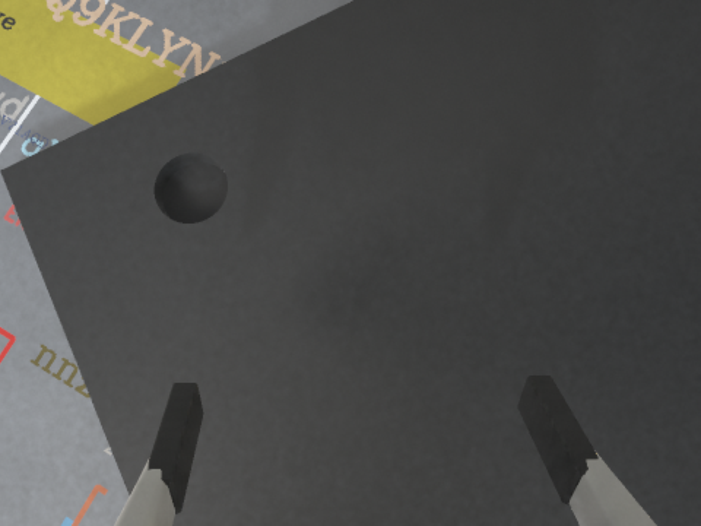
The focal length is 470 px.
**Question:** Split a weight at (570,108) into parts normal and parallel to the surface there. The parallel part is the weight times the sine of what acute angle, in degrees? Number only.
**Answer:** 0

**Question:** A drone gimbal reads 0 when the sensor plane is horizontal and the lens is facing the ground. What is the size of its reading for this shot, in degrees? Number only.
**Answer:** 11

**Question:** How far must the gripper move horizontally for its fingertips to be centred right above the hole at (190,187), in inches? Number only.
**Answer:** 3

